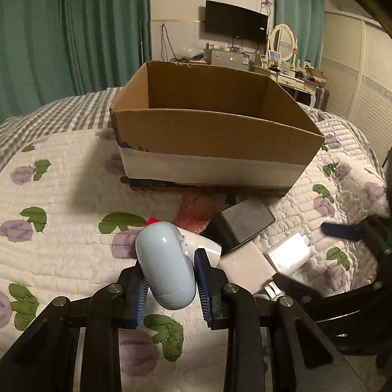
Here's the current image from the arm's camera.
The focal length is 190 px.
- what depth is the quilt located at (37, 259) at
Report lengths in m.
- ~0.124 m.
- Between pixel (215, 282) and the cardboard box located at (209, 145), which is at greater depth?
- The cardboard box located at (209, 145).
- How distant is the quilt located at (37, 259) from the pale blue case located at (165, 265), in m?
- ~0.147 m.
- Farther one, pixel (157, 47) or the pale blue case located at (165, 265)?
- Pixel (157, 47).
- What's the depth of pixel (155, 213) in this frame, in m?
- ~0.210 m.
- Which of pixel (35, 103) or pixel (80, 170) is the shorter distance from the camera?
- Pixel (80, 170).
